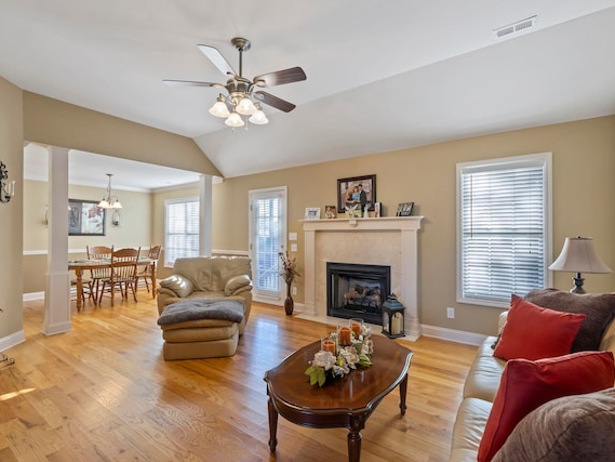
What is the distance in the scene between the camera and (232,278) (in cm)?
416

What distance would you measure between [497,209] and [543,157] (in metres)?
0.67

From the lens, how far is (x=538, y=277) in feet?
10.8

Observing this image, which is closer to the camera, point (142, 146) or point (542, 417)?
point (542, 417)

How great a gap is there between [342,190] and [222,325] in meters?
2.58

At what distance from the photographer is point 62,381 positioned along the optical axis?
2706 millimetres

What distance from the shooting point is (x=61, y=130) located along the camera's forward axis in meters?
3.97

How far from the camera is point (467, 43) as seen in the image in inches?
101

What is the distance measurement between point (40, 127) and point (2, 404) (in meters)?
3.12

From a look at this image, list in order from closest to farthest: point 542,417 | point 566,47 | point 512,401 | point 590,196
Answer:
1. point 542,417
2. point 512,401
3. point 566,47
4. point 590,196

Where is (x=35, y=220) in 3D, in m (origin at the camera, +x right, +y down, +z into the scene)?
(-5.49, -0.22, 6.30)

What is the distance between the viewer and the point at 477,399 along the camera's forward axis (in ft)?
5.16

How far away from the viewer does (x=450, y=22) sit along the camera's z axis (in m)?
2.29

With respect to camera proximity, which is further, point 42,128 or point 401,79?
point 42,128

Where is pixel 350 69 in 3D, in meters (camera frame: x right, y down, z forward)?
(0.42, -1.56, 3.00)

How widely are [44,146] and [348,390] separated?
182 inches

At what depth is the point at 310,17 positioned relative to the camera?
2.30m

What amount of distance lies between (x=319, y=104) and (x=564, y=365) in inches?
140

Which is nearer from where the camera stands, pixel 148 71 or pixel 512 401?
pixel 512 401

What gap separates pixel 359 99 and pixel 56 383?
13.2 feet

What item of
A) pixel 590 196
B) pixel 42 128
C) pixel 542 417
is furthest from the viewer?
pixel 42 128

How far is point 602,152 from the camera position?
117 inches

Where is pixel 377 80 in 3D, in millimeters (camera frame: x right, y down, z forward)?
(735, -1565, 3233)
